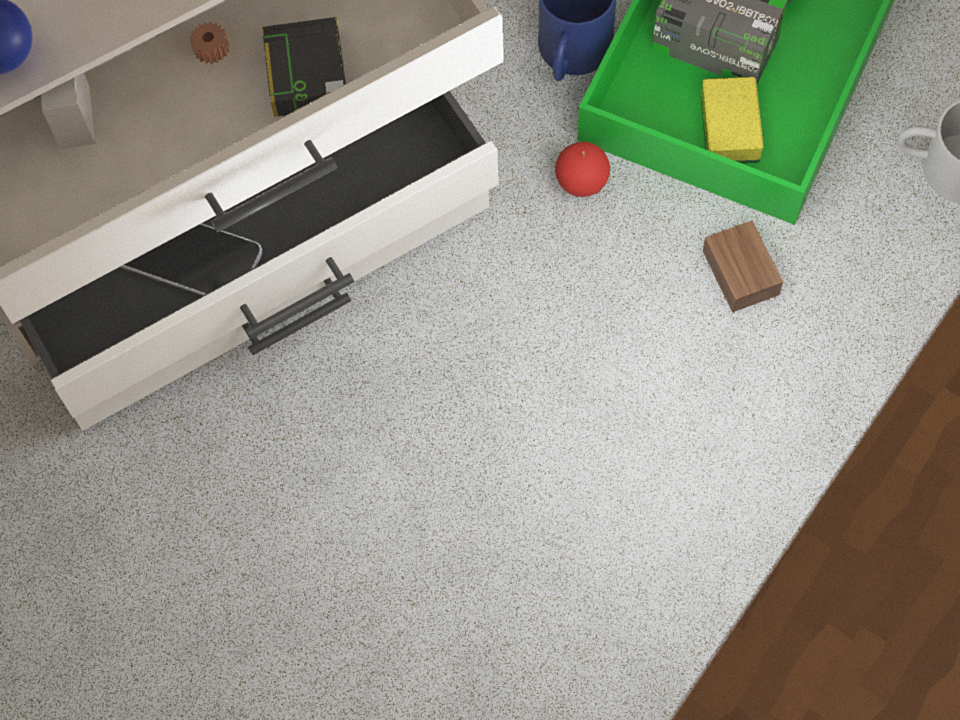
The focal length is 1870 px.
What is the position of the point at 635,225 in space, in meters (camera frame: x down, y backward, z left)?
(-0.148, -2.057, -0.171)

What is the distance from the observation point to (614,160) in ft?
6.86

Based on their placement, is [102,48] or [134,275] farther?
[134,275]

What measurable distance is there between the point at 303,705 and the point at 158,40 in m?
0.66

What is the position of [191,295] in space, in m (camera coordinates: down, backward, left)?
(-0.066, -1.928, 0.297)

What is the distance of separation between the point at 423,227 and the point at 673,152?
0.929 feet

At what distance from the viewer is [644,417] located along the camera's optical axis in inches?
77.53

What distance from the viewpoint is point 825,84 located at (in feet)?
6.94

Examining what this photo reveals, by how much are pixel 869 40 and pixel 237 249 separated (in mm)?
728

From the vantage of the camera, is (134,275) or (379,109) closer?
(379,109)

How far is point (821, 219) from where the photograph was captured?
205.4cm

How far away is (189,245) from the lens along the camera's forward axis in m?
1.94

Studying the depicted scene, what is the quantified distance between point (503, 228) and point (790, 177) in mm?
323

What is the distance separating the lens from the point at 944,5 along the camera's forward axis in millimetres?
2156

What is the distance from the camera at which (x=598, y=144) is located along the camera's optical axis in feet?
6.84

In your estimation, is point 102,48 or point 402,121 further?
point 402,121

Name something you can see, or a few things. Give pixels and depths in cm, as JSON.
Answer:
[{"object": "gear", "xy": [209, 42], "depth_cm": 171.0}, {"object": "block", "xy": [742, 266], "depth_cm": 199.7}]

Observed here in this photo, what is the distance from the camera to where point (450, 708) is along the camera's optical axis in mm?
1855
